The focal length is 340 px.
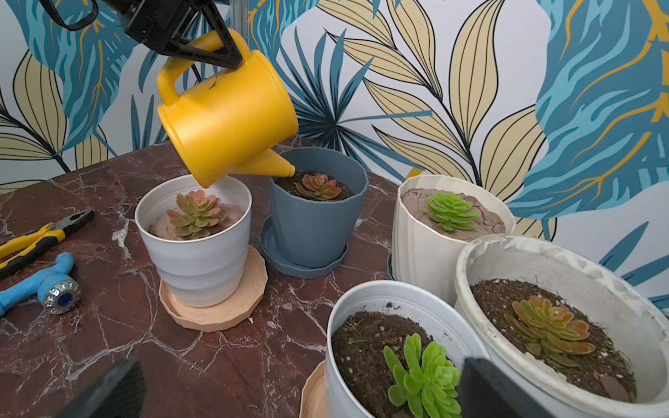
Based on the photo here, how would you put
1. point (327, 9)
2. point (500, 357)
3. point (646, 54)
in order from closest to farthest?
point (500, 357), point (646, 54), point (327, 9)

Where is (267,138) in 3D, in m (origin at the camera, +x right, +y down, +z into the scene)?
(-0.066, -0.065, 0.318)

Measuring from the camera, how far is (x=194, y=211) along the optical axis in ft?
1.21

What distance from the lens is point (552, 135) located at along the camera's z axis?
55.0 centimetres

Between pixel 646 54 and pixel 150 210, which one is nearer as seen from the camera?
pixel 150 210

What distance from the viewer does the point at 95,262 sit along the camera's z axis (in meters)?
0.44

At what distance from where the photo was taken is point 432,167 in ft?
2.23

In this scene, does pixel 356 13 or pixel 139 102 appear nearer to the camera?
pixel 356 13

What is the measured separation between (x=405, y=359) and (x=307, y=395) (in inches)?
4.52

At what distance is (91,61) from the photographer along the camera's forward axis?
58.7cm

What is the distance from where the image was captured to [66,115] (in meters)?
0.59

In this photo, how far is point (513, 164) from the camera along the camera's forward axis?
597 millimetres

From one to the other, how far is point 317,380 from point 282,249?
6.55 inches

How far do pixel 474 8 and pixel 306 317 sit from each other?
0.51m

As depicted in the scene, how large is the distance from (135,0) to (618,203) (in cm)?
65.5

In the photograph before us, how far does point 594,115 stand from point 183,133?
0.56 metres

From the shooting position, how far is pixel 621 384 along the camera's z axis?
1.011ft

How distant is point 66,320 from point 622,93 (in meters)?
0.76

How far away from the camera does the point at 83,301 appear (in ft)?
1.29

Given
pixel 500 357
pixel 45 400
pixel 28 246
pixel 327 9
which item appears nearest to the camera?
pixel 500 357

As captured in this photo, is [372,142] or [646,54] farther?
[372,142]

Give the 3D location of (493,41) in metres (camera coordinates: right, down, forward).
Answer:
(0.246, -0.248, 0.540)

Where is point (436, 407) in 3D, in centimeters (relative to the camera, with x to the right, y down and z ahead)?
(7.2, 13.2, 26.2)
